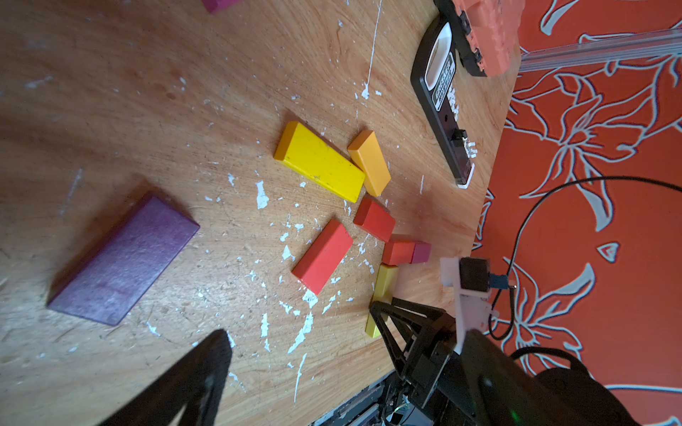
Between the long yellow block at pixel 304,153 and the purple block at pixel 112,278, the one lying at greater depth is the long yellow block.
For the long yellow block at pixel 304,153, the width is 3 centimeters.
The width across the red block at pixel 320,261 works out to 3 centimeters.
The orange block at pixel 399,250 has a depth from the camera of 32 centimeters.
